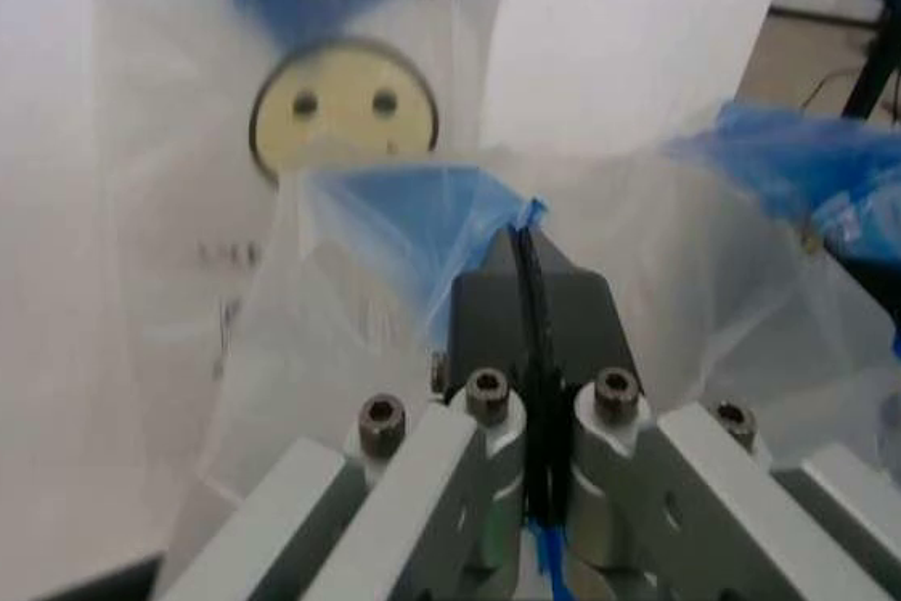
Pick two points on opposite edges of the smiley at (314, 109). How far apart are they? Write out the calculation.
Physical size ≈ 12.8 cm
Endpoints: (251, 121), (428, 88)
Apparent size = √((428 - 251)² + (121 - 88)²) = 180 px
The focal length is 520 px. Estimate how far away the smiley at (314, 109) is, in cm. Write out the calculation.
Depth = focal length × physical size / apparent size = 520 × 12.8 / 180 = 37.0 cm
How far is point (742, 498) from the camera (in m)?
0.064
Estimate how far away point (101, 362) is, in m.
0.383
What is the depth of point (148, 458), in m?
0.442
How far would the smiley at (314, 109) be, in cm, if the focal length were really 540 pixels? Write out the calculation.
Depth = focal length × physical size / apparent size = 540 × 12.8 / 180 = 38.4 cm
